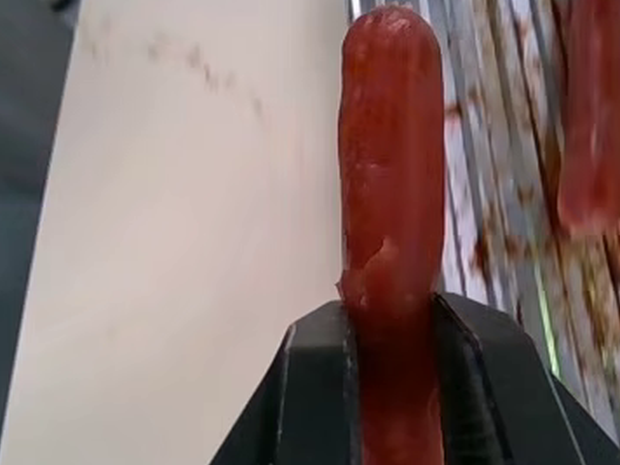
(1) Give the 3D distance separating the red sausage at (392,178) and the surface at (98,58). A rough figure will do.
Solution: 12 centimetres
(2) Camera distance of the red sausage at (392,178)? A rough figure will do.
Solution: 9 centimetres
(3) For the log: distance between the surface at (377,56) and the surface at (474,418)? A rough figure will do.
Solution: 5 centimetres
